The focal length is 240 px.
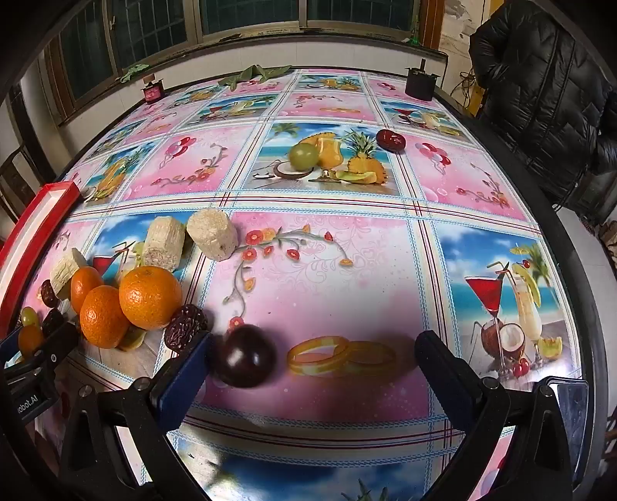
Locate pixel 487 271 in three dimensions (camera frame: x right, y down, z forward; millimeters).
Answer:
(121, 4, 135)

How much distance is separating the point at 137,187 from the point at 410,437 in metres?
0.304

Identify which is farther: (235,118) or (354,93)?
(354,93)

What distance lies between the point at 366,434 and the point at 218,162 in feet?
0.791

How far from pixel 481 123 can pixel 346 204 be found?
0.375 meters

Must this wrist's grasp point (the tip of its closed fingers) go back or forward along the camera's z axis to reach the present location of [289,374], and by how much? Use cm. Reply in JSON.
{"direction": "back", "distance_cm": 2.5}

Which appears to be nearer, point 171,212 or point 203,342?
point 203,342

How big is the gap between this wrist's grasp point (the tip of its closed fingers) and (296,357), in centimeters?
2.4

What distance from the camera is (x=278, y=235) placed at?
0.151m

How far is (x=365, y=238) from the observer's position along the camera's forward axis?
149 mm

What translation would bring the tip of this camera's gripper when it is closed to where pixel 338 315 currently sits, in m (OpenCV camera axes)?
(0.011, -0.010, -0.008)

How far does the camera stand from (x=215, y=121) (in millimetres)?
263

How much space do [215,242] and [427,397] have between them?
5.52 inches

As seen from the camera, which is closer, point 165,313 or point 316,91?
point 165,313

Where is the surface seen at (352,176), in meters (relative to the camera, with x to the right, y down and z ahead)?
(0.031, -0.074, 0.186)

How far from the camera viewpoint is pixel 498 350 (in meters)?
0.104

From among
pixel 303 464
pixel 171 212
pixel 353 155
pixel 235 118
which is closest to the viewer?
pixel 303 464

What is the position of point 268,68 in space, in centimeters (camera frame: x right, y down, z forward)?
(-10.9, -46.4, 41.0)

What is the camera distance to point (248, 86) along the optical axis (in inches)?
14.60

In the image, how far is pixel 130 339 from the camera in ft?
0.352

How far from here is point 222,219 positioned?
13.1 centimetres

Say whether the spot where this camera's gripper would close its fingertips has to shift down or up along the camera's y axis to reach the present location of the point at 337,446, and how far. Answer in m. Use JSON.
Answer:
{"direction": "down", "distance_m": 0.045}

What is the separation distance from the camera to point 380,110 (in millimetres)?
281

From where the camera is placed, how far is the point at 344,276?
0.440ft

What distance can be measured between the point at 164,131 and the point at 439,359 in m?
0.415

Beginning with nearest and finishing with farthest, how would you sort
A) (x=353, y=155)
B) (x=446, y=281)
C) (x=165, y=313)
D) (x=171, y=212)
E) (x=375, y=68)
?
(x=165, y=313)
(x=446, y=281)
(x=171, y=212)
(x=353, y=155)
(x=375, y=68)

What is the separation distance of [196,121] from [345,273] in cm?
31.7
